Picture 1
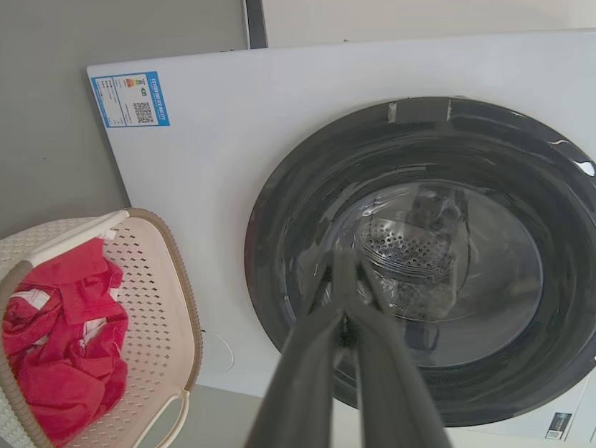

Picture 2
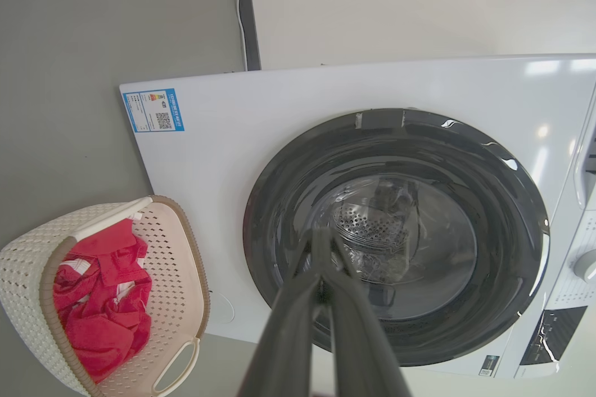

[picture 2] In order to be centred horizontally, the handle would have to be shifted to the right.
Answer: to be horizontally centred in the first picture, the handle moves right.
